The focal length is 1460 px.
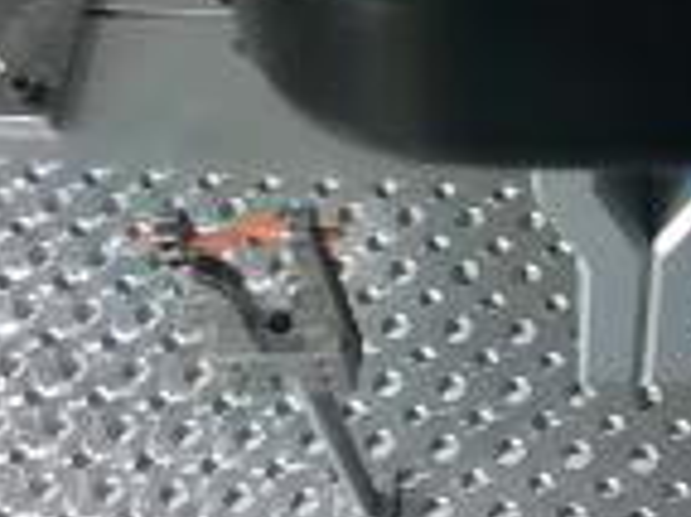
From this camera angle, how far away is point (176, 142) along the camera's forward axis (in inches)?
20.23

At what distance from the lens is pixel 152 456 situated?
1.508 ft

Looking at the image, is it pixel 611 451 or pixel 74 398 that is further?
pixel 74 398

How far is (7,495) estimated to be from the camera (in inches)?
18.11

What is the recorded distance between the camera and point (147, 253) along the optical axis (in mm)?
493

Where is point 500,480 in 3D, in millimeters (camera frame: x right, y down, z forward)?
(46, 66, 432)

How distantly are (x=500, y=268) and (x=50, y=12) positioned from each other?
0.641ft

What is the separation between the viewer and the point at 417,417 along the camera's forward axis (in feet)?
1.480

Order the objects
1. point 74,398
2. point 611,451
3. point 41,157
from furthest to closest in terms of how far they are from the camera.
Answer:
point 41,157
point 74,398
point 611,451

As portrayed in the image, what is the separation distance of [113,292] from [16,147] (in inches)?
2.81

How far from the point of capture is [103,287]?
49.0 centimetres

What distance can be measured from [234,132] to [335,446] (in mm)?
160

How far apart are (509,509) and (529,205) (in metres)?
0.104

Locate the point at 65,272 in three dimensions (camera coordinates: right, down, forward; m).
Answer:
(-0.091, 0.005, 0.496)

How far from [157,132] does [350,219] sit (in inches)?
3.06

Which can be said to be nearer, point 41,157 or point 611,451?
point 611,451

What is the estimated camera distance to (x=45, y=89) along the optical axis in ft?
1.732

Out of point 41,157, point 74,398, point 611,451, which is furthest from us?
point 41,157

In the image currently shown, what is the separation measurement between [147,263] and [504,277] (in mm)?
118

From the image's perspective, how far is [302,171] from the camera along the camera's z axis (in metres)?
0.498

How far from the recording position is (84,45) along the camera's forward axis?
0.541m

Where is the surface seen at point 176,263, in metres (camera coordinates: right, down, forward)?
(-0.033, 0.001, 0.299)
